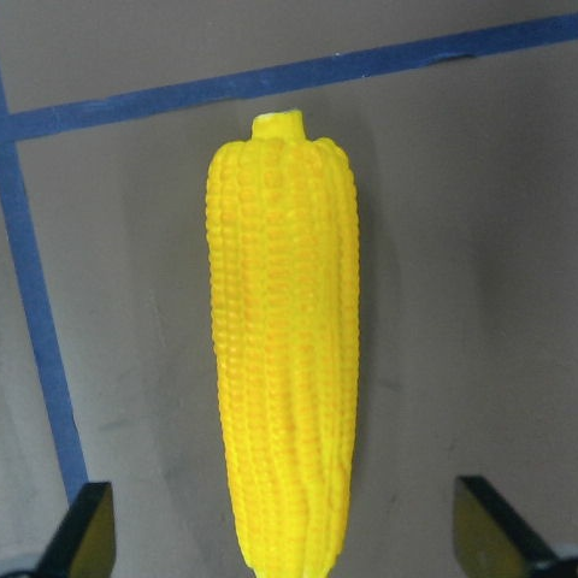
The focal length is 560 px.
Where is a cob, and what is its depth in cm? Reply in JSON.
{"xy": [284, 361], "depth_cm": 17.4}
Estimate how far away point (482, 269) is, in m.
0.216
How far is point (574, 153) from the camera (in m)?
0.211
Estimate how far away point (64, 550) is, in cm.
11.3
